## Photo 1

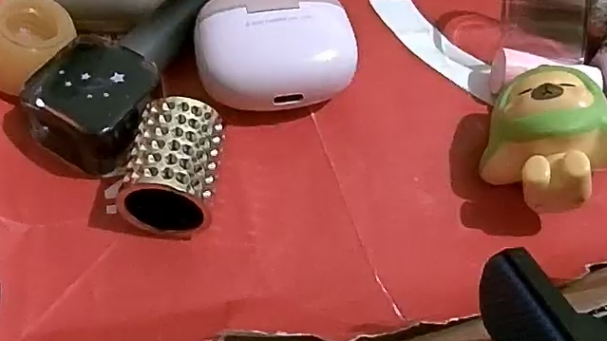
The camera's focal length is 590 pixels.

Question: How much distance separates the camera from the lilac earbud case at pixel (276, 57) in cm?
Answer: 17.5

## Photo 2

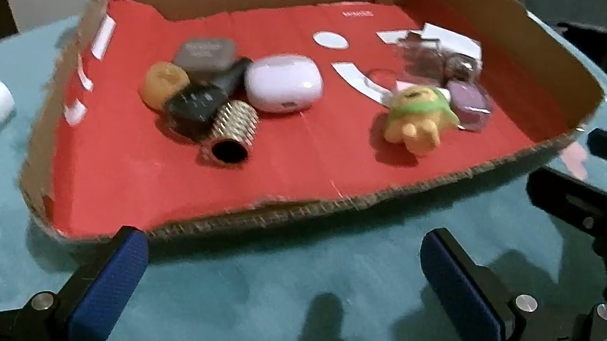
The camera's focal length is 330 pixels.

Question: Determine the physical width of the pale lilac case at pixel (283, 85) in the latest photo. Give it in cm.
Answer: 5.2

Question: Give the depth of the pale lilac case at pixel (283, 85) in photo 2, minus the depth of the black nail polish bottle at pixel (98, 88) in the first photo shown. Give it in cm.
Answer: 4.4

